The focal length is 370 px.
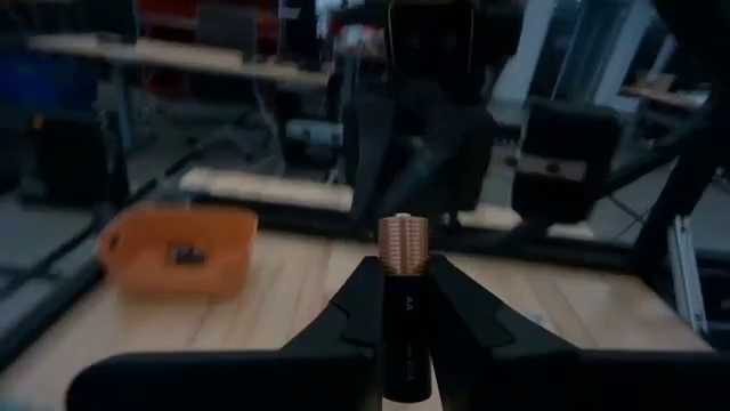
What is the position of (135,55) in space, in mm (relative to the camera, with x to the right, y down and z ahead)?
(-1492, -986, 2348)

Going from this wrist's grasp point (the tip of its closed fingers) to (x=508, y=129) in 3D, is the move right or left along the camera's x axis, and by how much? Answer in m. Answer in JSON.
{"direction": "right", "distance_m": 0.060}

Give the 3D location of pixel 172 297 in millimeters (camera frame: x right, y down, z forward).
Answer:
(-210, 95, 396)

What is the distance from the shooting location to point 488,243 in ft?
1.787

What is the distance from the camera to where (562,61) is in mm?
4908

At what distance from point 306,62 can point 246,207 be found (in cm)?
256.2

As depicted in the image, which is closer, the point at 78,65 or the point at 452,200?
the point at 452,200

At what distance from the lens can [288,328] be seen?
0.381 m

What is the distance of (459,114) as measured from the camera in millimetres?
175

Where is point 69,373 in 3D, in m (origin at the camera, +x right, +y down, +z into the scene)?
(-0.250, 0.138, 0.305)

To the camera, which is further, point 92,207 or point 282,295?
point 92,207

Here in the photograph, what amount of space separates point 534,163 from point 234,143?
10.571 ft

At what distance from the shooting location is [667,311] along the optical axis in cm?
49.4

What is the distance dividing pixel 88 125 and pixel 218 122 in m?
1.476

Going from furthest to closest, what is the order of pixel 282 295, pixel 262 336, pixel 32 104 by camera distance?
pixel 32 104
pixel 282 295
pixel 262 336

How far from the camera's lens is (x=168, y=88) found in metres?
2.992

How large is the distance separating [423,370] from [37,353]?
38.7cm

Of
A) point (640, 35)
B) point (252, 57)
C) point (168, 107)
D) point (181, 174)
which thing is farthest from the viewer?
point (640, 35)

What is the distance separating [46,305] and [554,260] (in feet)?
2.052

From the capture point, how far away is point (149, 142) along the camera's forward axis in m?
2.932

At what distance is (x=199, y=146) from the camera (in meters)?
3.000

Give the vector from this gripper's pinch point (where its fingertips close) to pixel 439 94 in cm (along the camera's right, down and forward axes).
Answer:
(2.6, -7.7, 7.7)

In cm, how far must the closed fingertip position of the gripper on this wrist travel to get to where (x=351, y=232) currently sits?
43.1

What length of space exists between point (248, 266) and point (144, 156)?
9.000 ft

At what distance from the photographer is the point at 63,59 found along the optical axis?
2662 millimetres

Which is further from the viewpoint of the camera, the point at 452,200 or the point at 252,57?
the point at 252,57

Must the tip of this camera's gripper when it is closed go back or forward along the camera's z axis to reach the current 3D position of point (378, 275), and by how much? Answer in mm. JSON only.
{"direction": "back", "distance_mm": 21}
